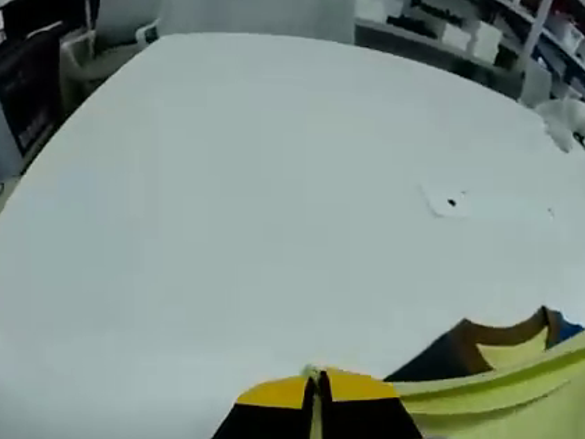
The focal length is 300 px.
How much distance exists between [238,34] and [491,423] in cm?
84.1

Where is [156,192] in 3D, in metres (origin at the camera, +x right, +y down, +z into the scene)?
(-0.119, -0.025, 0.238)

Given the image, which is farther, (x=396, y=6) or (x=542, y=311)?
(x=396, y=6)

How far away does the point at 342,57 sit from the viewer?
57.4cm

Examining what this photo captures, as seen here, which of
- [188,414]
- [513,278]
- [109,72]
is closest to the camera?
[188,414]

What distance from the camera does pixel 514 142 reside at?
0.466m

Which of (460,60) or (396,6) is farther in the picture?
(460,60)

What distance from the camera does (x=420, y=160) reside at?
328 mm

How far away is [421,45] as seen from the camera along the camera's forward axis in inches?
76.41

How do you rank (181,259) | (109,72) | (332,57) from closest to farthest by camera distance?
(181,259) → (332,57) → (109,72)

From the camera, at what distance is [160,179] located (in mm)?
249

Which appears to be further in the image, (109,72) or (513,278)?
(109,72)

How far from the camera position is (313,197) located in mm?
256

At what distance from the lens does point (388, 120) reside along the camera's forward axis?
38.5 cm

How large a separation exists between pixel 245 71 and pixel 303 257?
0.371 meters

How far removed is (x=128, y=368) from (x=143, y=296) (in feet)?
0.166

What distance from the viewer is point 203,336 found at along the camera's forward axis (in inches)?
6.43

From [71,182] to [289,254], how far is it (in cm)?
23.1

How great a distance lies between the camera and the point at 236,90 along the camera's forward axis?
38.6 centimetres

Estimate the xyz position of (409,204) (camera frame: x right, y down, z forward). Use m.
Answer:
(0.112, -0.015, 0.269)

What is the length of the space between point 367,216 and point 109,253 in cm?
21.4

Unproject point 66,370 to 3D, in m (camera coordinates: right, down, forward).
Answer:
(-0.147, 0.092, 0.128)

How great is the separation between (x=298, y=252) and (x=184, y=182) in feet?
0.395
